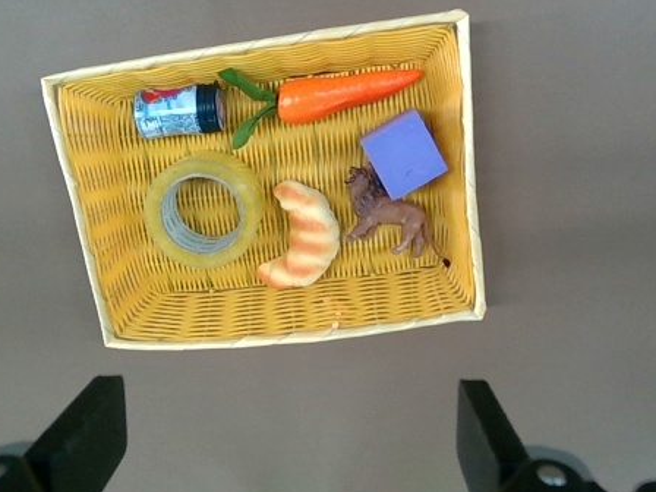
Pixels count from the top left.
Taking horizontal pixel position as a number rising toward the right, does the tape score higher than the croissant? No
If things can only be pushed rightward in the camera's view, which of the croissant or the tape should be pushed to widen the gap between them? The croissant
